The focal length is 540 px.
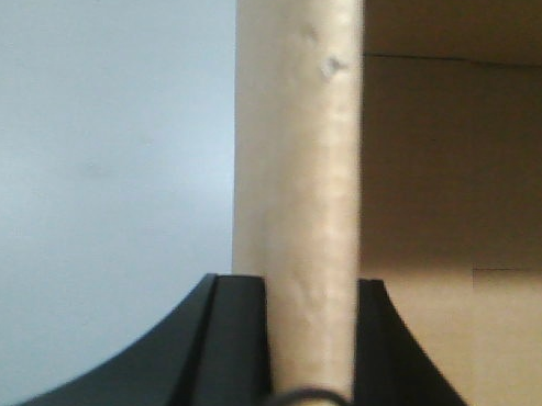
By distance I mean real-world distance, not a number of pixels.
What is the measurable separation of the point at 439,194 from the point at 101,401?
0.963 feet

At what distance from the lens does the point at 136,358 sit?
8.0 cm

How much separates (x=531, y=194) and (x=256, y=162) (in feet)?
0.91

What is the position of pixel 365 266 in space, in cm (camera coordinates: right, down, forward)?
(5.5, 3.7, 31.7)

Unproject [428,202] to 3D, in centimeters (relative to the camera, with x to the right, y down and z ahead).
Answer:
(9.6, 0.0, 33.0)

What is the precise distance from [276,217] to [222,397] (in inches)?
1.34

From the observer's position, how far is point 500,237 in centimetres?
33.5

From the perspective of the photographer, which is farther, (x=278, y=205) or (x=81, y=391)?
(x=278, y=205)

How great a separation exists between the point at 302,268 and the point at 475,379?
10.75 inches

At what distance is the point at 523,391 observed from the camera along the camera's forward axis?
0.32m

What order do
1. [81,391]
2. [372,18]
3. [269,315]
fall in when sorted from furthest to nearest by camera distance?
[372,18], [269,315], [81,391]

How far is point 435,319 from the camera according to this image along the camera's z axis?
320 millimetres

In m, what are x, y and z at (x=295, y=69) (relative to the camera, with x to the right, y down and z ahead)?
(0.004, -0.023, 0.093)

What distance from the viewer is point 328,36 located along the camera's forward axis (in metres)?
0.09

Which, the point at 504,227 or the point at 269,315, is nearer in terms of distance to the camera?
the point at 269,315

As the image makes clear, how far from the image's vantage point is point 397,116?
1.095 ft

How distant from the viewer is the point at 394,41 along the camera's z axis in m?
0.30

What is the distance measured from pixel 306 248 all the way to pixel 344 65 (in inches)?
1.16

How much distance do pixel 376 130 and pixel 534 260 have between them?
129 mm

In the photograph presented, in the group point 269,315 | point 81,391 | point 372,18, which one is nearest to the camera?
point 81,391

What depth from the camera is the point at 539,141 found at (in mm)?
352

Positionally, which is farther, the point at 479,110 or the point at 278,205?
the point at 479,110

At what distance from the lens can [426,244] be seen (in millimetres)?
324
